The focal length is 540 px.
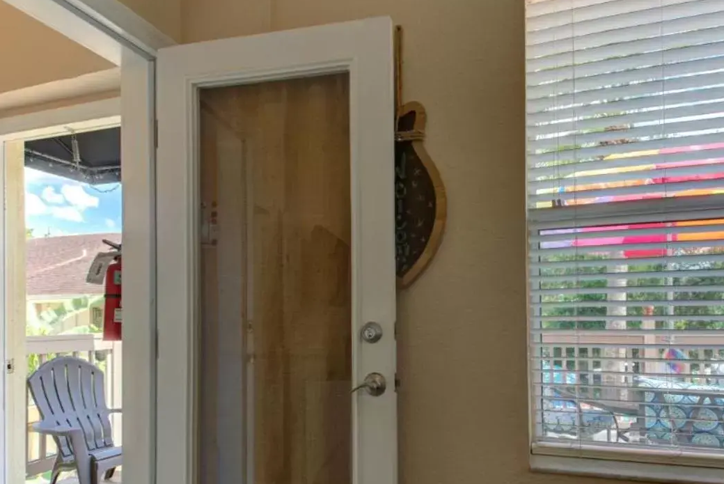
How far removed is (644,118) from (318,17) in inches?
43.7

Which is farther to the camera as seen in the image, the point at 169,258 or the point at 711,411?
the point at 169,258

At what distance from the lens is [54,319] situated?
453 cm

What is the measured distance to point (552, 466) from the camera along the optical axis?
1.52 m

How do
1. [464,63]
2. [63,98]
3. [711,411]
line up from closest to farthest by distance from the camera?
[711,411]
[464,63]
[63,98]

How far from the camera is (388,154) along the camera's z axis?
1.66 metres

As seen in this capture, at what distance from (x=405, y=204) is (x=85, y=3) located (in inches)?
42.5

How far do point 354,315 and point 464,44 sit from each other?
914 mm

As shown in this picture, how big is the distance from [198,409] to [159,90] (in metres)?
1.08

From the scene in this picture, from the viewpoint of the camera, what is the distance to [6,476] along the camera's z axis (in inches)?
101

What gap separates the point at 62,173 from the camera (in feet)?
13.0

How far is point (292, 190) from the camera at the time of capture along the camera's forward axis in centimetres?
188

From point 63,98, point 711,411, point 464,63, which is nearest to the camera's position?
point 711,411

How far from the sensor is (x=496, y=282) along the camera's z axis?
64.8 inches

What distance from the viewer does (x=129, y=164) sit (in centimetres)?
191

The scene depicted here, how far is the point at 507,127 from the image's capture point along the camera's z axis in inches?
66.5

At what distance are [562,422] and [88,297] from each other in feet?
13.8

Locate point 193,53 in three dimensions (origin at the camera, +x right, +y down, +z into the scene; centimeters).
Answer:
(-55, -61, 188)

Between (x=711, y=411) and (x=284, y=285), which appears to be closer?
(x=711, y=411)

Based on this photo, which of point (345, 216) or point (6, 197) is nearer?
point (345, 216)

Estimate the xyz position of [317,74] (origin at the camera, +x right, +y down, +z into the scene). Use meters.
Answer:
(-0.14, -0.52, 1.80)

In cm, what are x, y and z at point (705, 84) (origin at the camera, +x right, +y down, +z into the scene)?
(99, -44, 158)

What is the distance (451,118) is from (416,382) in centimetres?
85
